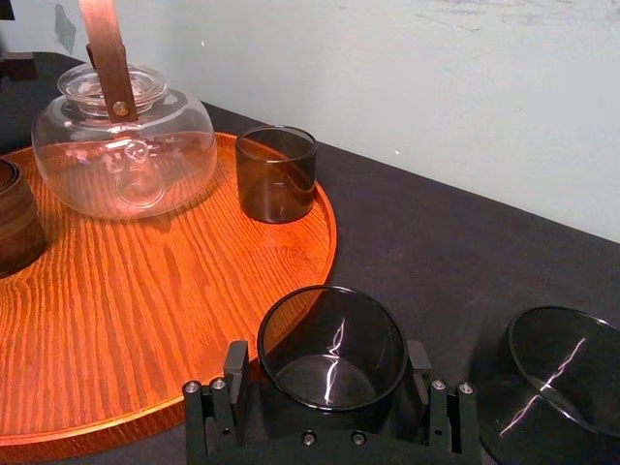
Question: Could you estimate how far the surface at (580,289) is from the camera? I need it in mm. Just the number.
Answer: 280

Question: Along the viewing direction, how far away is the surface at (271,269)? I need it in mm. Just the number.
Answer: 276

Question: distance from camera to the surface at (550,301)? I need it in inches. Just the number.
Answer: 10.6

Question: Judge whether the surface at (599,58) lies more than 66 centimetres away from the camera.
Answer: no

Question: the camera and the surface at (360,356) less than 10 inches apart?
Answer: yes

